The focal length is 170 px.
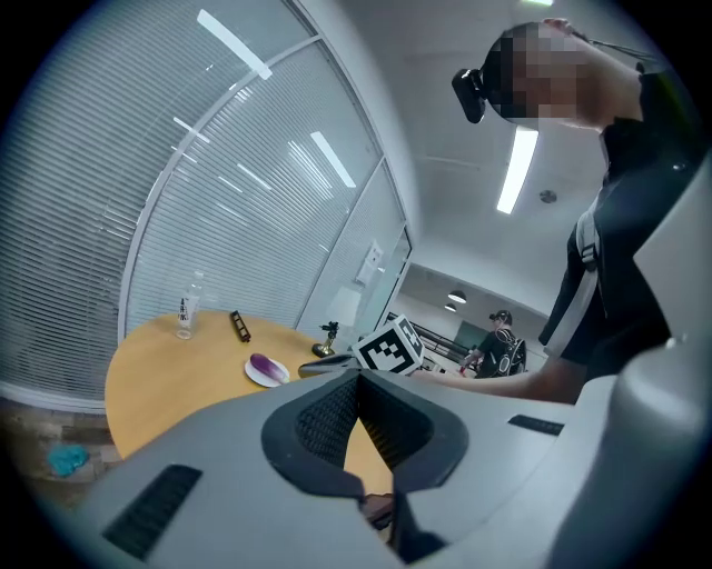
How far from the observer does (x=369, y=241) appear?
1.718 metres

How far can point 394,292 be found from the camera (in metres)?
3.009

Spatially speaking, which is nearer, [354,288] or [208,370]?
[208,370]

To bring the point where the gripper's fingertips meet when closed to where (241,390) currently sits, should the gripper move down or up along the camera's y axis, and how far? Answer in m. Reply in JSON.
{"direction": "down", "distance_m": 0.241}

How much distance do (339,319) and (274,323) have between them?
16.98 inches

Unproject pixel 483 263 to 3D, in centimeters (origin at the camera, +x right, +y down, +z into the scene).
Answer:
(221.0, -36.2, 251.8)

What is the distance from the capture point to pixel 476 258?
2.582 metres

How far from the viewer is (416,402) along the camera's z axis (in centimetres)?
6.7

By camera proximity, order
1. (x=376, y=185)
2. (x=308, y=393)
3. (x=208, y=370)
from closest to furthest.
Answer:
(x=308, y=393), (x=208, y=370), (x=376, y=185)

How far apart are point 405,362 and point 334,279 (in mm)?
1290

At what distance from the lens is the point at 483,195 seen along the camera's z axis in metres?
1.871

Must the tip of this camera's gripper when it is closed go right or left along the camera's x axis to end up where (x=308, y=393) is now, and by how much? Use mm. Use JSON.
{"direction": "left", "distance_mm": 33}

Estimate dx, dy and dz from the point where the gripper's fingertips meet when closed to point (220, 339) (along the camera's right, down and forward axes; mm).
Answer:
(-527, 157, 414)

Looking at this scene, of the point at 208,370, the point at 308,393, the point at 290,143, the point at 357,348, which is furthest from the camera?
the point at 290,143

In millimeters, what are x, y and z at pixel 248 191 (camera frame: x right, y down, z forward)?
(-515, -445, 662)

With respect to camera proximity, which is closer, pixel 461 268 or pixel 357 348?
pixel 357 348

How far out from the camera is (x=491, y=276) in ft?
7.956

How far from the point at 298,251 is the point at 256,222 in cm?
33.4

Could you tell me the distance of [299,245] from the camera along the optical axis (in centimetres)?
103.6

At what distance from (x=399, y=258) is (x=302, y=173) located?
2219 millimetres

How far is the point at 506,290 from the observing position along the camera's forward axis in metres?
2.257

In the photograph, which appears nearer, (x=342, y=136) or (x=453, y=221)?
(x=342, y=136)

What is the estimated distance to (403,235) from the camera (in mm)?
2550

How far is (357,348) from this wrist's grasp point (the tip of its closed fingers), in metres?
0.097

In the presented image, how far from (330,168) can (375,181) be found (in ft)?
1.894

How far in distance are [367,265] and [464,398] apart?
5.850ft

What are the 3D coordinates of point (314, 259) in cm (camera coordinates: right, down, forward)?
(-30.4, -18.1, 118.1)
